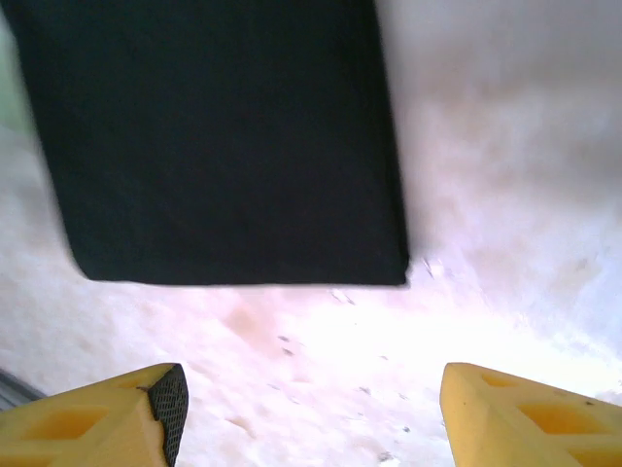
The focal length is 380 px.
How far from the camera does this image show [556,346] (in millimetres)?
146

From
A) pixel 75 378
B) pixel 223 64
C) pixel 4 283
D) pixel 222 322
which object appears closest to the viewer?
pixel 223 64

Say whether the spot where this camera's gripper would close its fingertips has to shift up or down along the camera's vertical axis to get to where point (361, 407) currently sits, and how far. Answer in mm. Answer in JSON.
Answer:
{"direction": "down", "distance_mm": 55}

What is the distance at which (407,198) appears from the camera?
163 millimetres

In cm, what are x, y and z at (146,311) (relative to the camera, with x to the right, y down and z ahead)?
(-12.7, 5.7, 29.3)

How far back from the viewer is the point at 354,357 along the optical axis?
0.649 ft

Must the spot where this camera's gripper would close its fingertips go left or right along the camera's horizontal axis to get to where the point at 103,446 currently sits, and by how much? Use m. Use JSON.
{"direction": "left", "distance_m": 0.033}

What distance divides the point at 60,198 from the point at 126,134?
102 millimetres

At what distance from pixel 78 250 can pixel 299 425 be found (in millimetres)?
215

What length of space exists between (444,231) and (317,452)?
0.160 metres

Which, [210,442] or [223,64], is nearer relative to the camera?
[223,64]

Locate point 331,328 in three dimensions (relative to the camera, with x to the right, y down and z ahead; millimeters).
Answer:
(11, 48, 201)

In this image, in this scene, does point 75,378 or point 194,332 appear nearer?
point 194,332

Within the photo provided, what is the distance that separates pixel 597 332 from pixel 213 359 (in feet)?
0.713

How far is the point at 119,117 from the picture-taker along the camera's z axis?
0.239 metres

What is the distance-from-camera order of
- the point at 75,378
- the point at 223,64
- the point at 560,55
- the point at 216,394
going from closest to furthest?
the point at 560,55 → the point at 223,64 → the point at 216,394 → the point at 75,378

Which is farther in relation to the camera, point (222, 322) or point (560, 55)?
point (222, 322)

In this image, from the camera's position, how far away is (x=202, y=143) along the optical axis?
8.13 inches

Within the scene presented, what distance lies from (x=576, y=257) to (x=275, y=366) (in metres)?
0.166

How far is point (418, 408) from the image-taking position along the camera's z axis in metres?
0.185

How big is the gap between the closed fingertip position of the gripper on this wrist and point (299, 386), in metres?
0.141

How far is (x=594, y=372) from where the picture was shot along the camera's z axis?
0.141 m

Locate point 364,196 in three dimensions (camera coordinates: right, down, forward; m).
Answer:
(0.023, -0.018, 0.167)

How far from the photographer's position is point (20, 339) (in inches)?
18.00

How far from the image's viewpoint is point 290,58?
0.553 ft

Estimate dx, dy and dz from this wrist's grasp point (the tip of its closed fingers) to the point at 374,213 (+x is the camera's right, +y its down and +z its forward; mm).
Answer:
(27, -46, 73)

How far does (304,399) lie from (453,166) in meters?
0.156
